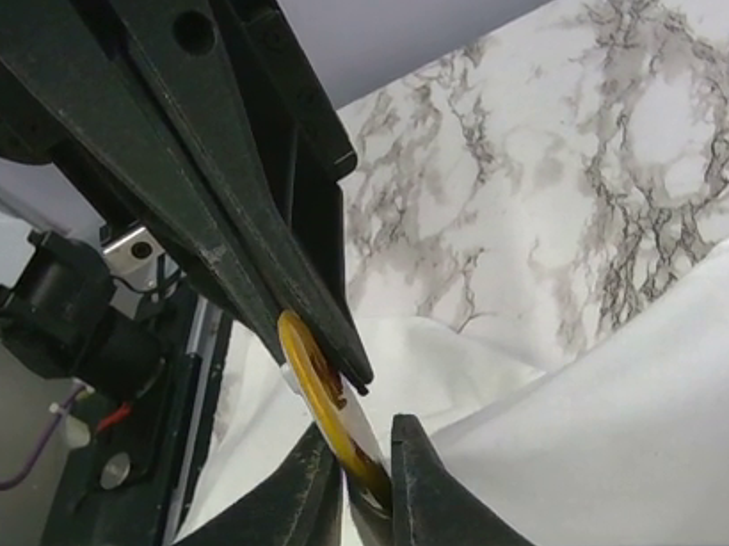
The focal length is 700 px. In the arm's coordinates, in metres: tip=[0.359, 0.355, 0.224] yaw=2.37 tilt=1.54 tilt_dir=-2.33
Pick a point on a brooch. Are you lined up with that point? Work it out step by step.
Brooch: pixel (319, 377)
Where the gripper would land if lowered straight down: (369, 430)
Offset right in the picture ≈ -0.001 m
Offset up in the picture ≈ 0.002 m
Picture right, in the arm's axes = (cos(yaw), sin(yaw)) = (cos(2.37), sin(2.37)) = (-0.717, 0.697)
Picture up, in the arm's axes = (-sin(yaw), cos(yaw)) = (-0.697, -0.717)
Move = offset right × picture right + offset up × picture up = -0.001 × (-0.717, 0.697) + 0.002 × (-0.697, -0.717) = (-0.001, -0.002) m
Target = tip + move = (0.359, 0.355) + (-0.001, -0.002) = (0.358, 0.353) m
Distance to move = √((-0.001)² + (-0.002)²) = 0.002 m
Lined up (within 0.02 m)? 0.002 < 0.02, so yes
